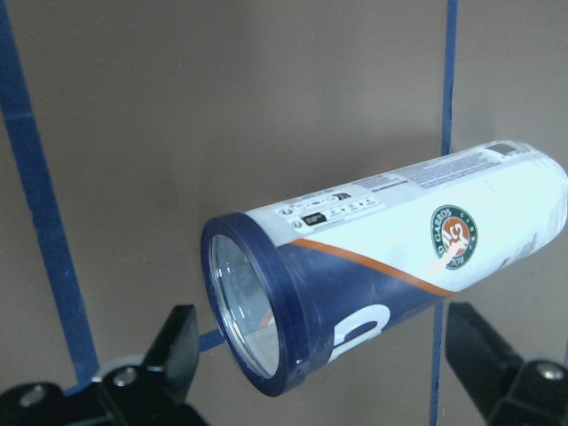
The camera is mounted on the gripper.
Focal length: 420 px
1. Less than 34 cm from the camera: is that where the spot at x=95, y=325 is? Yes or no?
yes
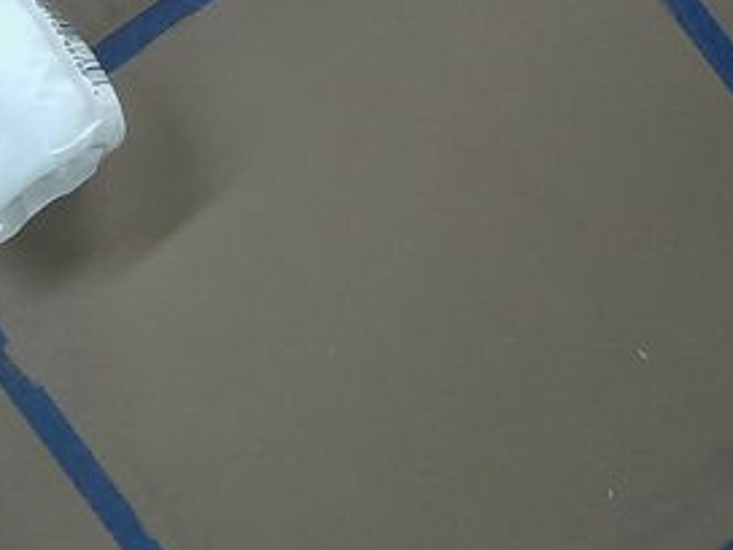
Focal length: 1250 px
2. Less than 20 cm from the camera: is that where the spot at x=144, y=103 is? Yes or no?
no
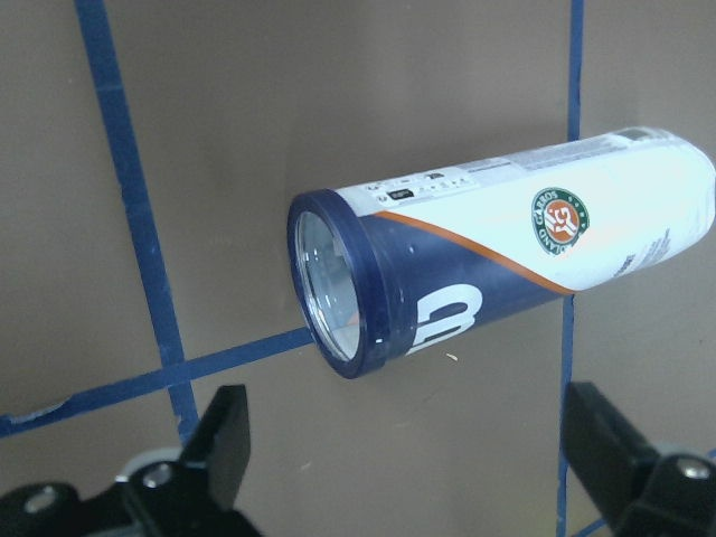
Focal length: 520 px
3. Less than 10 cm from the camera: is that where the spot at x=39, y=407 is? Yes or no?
no
